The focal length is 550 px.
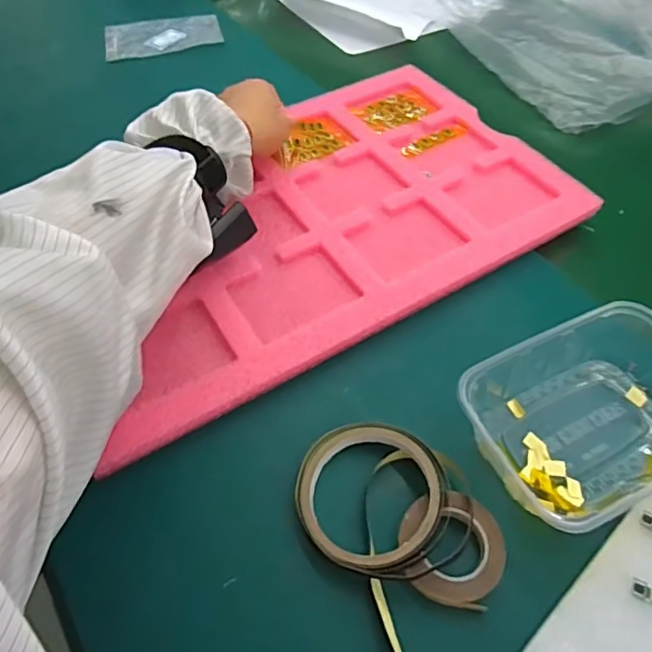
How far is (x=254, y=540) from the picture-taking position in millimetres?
354

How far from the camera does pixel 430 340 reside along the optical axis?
449mm

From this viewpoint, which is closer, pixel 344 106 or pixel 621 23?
pixel 344 106

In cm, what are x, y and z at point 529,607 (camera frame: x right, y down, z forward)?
(11.9, 16.4, 34.0)

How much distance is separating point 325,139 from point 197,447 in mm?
349

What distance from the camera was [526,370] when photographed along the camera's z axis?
16.15 inches

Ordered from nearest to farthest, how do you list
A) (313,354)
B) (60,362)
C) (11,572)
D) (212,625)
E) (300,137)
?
(11,572)
(60,362)
(212,625)
(313,354)
(300,137)

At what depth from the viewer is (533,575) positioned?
350 mm

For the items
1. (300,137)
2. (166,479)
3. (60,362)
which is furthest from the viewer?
(300,137)

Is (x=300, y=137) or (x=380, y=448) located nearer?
(x=380, y=448)

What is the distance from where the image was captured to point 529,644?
0.326m

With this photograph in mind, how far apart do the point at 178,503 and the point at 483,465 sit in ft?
0.671

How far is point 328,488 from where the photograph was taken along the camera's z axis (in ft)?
1.236

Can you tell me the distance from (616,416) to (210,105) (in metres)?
0.378

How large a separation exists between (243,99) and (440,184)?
0.203m

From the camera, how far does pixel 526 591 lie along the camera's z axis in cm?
34.5

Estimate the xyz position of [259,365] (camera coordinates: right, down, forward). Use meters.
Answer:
(-0.049, 0.027, 0.407)

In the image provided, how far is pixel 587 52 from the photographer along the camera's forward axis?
2.298ft

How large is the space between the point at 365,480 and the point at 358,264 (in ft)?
0.584

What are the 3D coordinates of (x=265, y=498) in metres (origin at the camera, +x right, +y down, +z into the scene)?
(-0.040, 0.110, 0.366)

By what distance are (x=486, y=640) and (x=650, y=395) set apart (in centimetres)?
21.6

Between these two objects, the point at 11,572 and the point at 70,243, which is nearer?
the point at 11,572

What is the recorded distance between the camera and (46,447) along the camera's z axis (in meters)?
0.242
